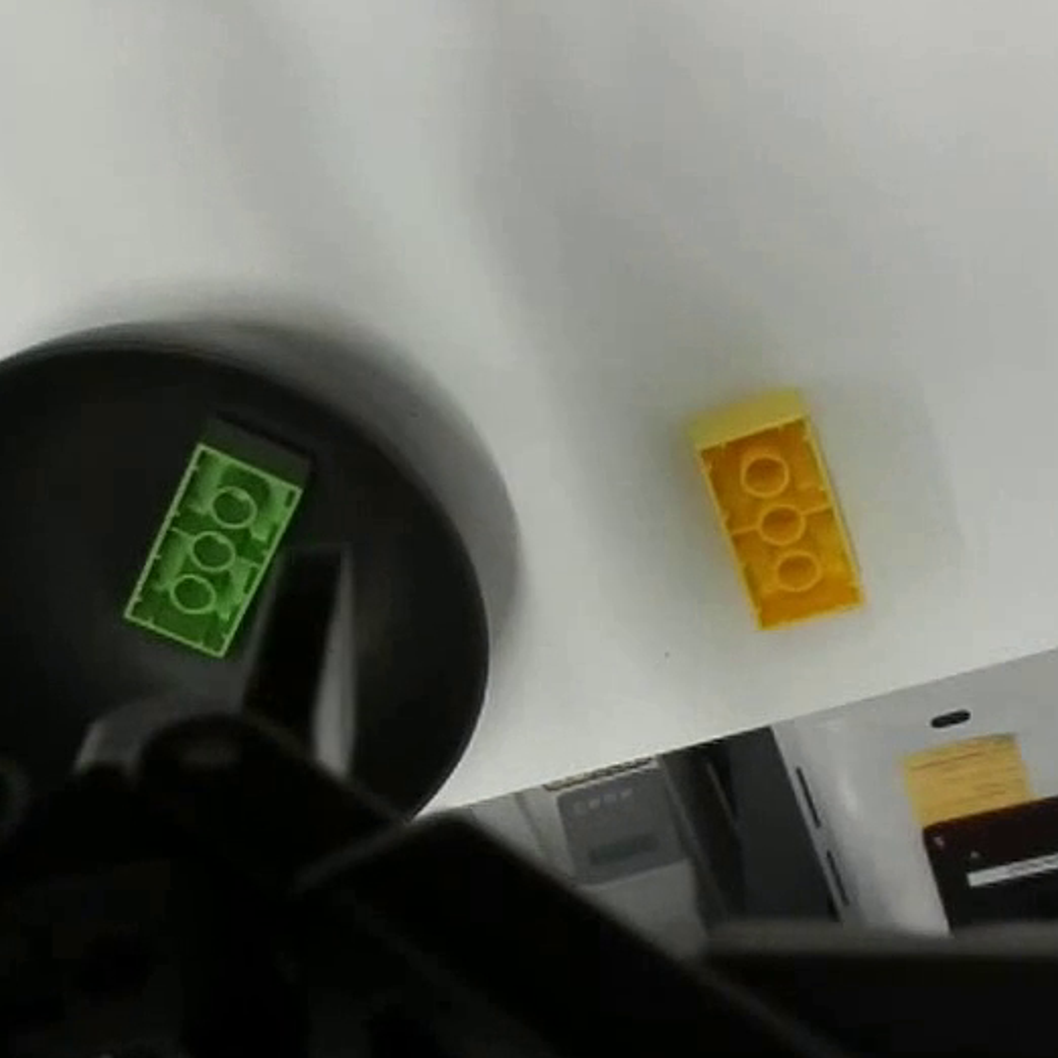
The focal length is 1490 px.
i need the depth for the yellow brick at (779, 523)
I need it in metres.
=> 0.424 meters, roughly.
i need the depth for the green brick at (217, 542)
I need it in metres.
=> 0.435 meters, roughly.
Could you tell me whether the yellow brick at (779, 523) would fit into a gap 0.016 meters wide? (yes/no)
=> No
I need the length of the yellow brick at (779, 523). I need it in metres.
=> I'd guess 0.067 meters.
